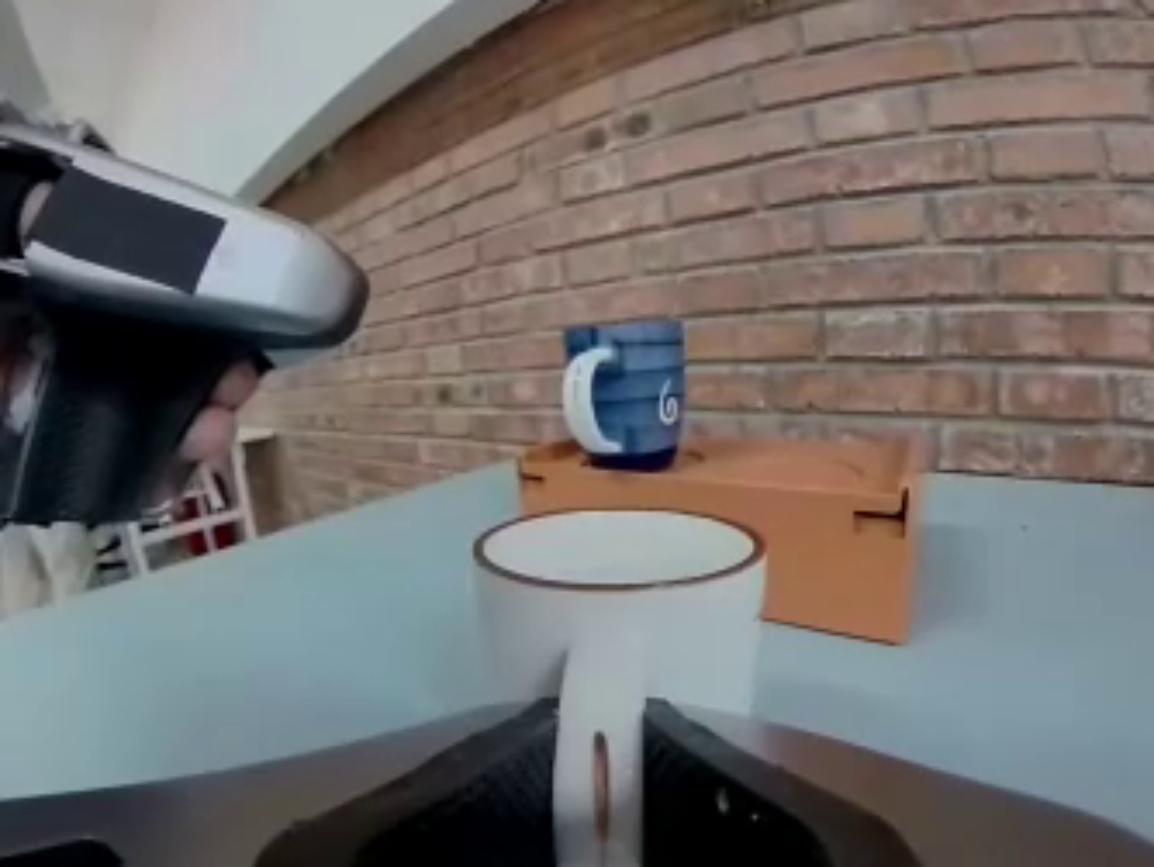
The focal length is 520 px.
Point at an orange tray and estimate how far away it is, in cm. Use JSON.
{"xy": [803, 530], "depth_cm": 24.0}
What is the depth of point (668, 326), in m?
0.299
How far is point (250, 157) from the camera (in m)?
1.032
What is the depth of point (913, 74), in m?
0.414
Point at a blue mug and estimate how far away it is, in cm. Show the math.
Location: (620, 398)
Edges: (625, 322), (625, 468)
Size in the image = 468 − 322 = 146 px
Real size ≈ 8.6 cm
Depth = focal length × real size / size in the image = 520 × 8.6 / 146 = 30.6 cm
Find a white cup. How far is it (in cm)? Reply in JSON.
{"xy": [620, 606], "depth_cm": 11.4}
